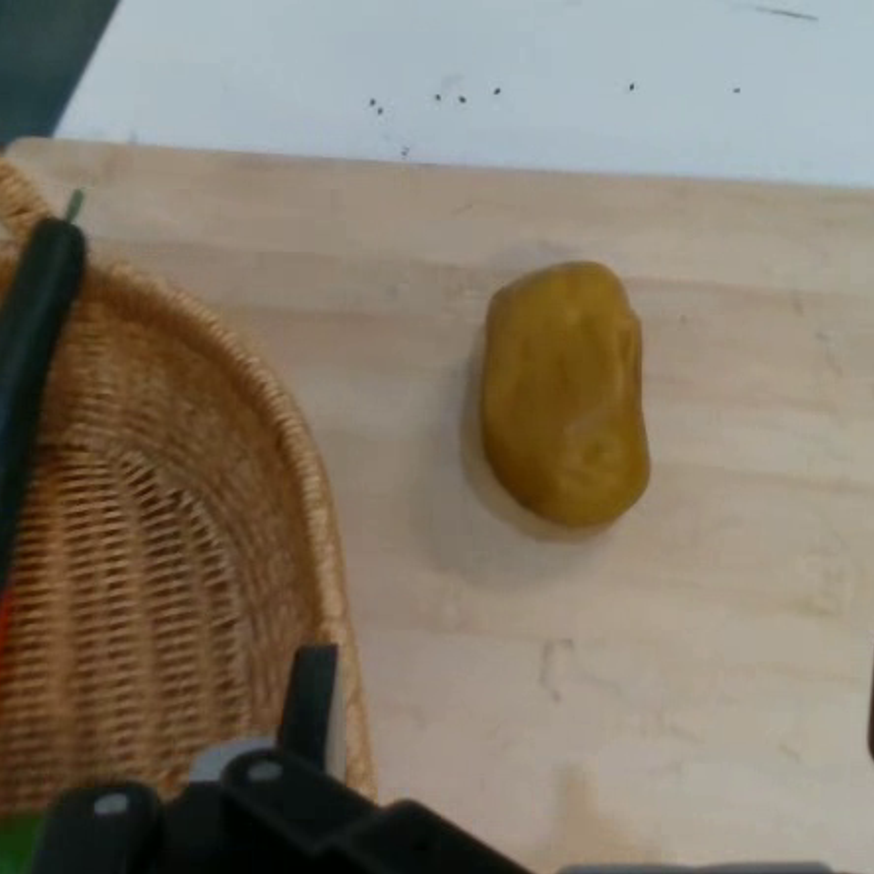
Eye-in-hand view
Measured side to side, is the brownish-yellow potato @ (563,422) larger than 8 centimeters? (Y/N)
N

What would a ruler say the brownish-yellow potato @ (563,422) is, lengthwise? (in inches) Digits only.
3.5

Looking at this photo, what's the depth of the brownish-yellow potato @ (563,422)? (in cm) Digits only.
38.4

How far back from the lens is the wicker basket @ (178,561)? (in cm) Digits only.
43.3

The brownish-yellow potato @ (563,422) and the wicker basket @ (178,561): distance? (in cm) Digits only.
15.0

